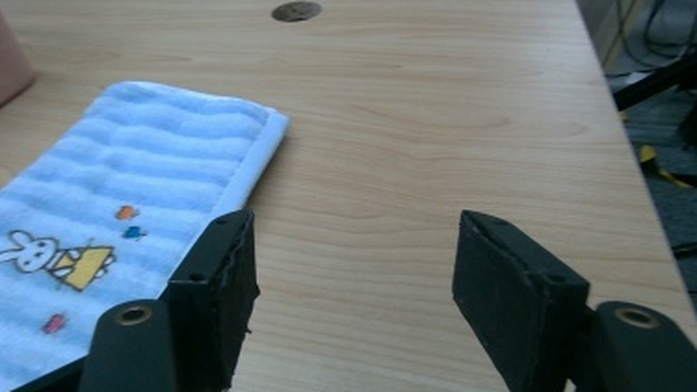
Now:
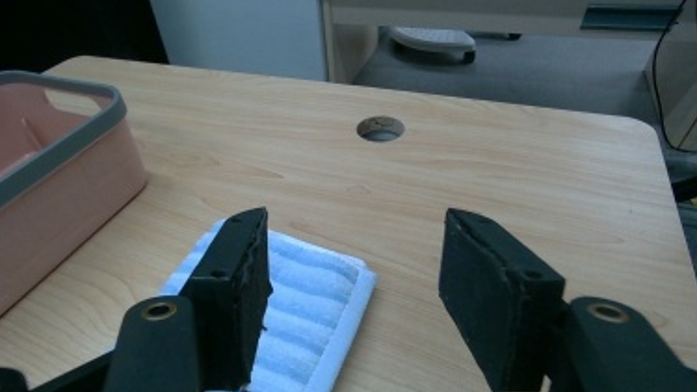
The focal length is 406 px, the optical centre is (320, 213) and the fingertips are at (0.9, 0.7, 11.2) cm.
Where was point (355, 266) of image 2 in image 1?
[265, 109]
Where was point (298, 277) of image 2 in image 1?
[202, 128]
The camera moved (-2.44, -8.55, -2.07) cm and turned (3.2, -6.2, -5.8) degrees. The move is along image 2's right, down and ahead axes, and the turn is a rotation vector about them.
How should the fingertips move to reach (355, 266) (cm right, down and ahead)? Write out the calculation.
Same point in image 1: (265, 109)
Lens distortion: small
With the camera's turn undone = (265, 109) rotated by (-3.2, 6.2, 5.8) degrees = (319, 131)
Shift in y = 131 − 266 = -135 px
Pixels from centre = 131 − 213 = -82 px
Depth = (focal length × move down − pixels from centre × move ahead) ÷ shift = (406 × (-8.55) − (-82) × (-2.07)) ÷ (-135) = (-3471.3 − 169.74) ÷ (-135) = -3641.04 ÷ (-135) = 27.0 cm
Right of the camera = (x − centre x) × depth ÷ focal length = (355 − 320) × 27.0 ÷ 406 = 2.3 cm
Down from the camera = (y − centre y) × depth ÷ focal length = (266 − 213) × 27.0 ÷ 406 = 3.5 cm
Offset = (right, down, depth) − fingertips = (2.3, 3.5, 27.0) − (0.9, 0.7, 11.2) = (1.4, 2.8, 15.8) cm
Between the fingers? no
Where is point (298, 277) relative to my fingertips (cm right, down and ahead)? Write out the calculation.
Same point in image 1: (202, 128)
Lens distortion: small
With the camera's turn undone = (202, 128) rotated by (-3.2, 6.2, 5.8) degrees = (257, 144)
Shift in y = 144 − 277 = -133 px
Pixels from centre = 144 − 213 = -69 px
Depth = (focal length × move down − pixels from centre × move ahead) ÷ shift = (406 × (-8.55) − (-69) × (-2.07)) ÷ (-133) = (-3471.3 − 142.83) ÷ (-133) = -3614.13 ÷ (-133) = 27.2 cm
Right of the camera = (x − centre x) × depth ÷ focal length = (298 − 320) × 27.2 ÷ 406 = -1.5 cm
Down from the camera = (y − centre y) × depth ÷ focal length = (277 − 213) × 27.2 ÷ 406 = 4.3 cm
Offset = (right, down, depth) − fingertips = (-1.5, 4.3, 27.2) − (0.9, 0.7, 11.2) = (-2.4, 3.6, 16.0) cm
Between the fingers? no
